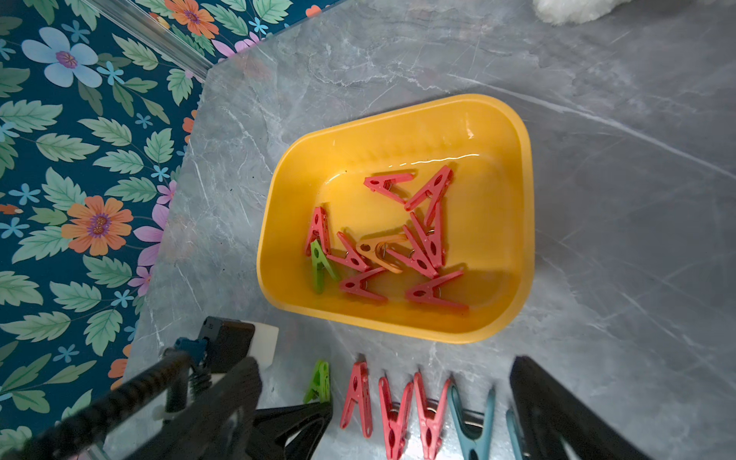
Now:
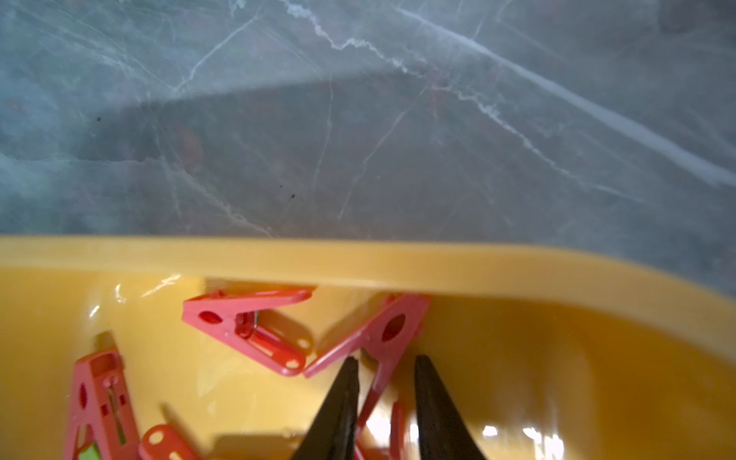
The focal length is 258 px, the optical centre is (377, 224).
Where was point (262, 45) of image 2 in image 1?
[396, 90]
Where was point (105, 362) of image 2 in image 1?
[324, 210]
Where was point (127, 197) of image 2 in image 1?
hidden
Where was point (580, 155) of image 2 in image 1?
[513, 109]
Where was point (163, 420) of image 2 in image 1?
[341, 231]
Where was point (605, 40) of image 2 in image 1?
[522, 71]
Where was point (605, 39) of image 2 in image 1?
[522, 70]
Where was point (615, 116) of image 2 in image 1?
[526, 94]
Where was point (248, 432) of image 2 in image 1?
[376, 230]
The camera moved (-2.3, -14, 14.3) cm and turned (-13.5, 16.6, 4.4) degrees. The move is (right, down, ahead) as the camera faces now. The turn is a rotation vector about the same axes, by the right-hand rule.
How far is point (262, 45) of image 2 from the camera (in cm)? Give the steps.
Same point in image 1: (396, 90)
Lens distortion: small, but non-square pixels can throw off triangulation
Estimated depth ≈ 11.3 cm
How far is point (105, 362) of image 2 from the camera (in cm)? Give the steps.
Same point in image 1: (324, 210)
Lens distortion: small, but non-square pixels can throw off triangulation
Estimated depth ≈ 12.4 cm
